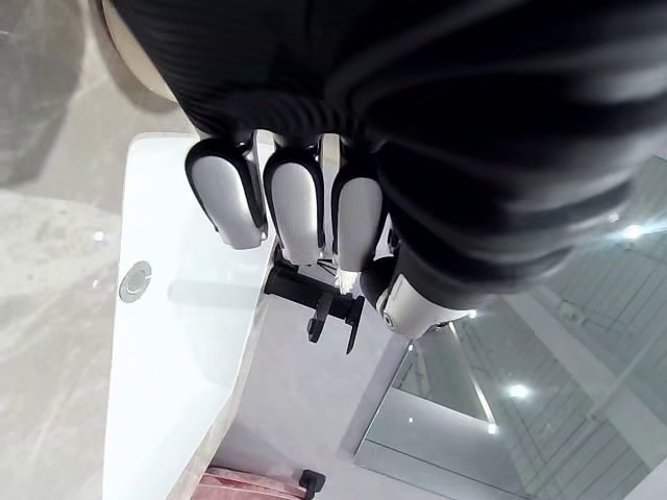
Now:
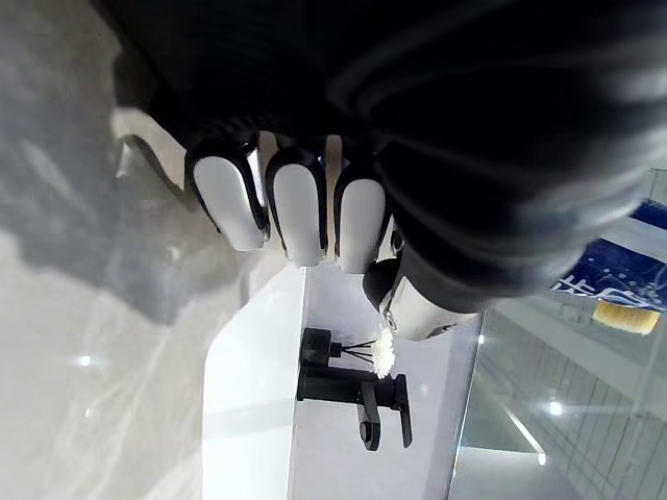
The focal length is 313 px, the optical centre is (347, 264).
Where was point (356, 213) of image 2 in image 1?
moved
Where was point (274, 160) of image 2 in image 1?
on the gripper
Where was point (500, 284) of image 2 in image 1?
on the gripper
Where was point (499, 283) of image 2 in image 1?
on the gripper
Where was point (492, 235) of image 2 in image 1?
on the gripper
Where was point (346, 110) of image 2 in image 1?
on the gripper
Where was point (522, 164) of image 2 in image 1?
on the gripper
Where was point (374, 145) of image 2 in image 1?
on the gripper
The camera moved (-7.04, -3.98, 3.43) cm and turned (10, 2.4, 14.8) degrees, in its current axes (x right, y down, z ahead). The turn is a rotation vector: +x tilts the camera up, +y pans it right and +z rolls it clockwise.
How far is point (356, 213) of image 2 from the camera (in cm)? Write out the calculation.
Match in image 1: it moved, so can't triangulate
Estimated depth ≈ 9.2 cm
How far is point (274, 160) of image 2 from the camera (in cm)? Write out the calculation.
Match in image 1: it moves with the camera, so can't triangulate
Estimated depth ≈ 8.7 cm
